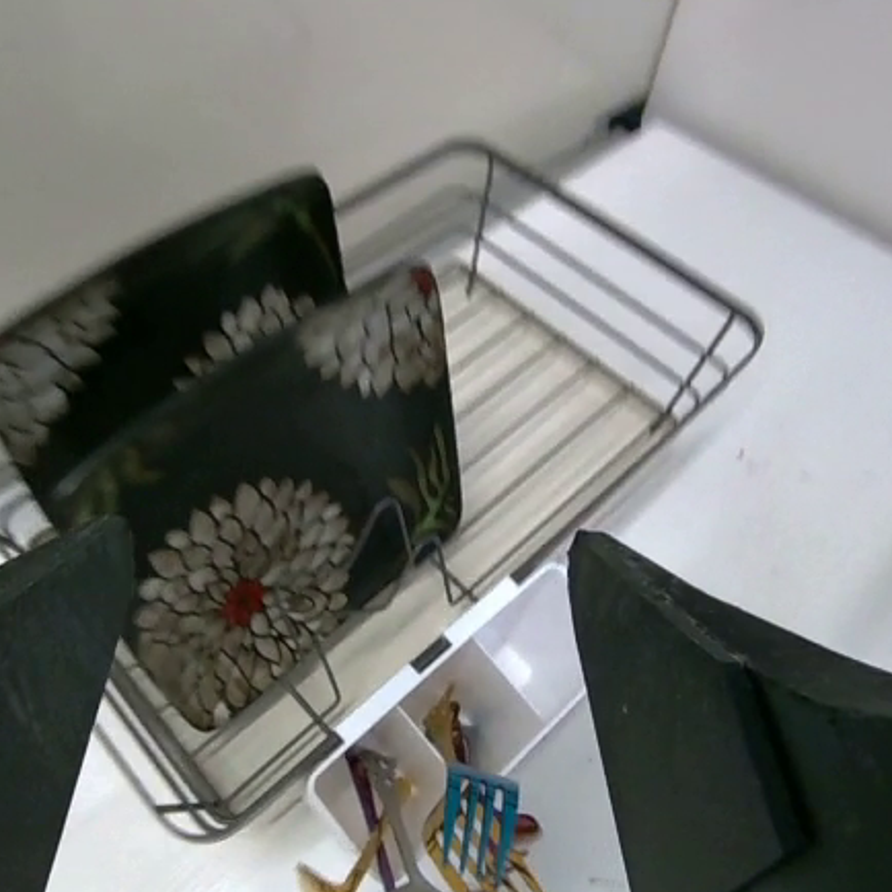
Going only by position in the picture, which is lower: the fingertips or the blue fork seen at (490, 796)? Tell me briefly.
In the picture, the blue fork seen at (490, 796) appears lower than the fingertips.

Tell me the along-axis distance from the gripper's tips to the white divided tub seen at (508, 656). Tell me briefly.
It's 7.8 centimeters.

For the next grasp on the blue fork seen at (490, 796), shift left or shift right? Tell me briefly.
I'm going with right.

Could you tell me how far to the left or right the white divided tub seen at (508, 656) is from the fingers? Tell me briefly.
It comes to 6.4 centimeters to the right.

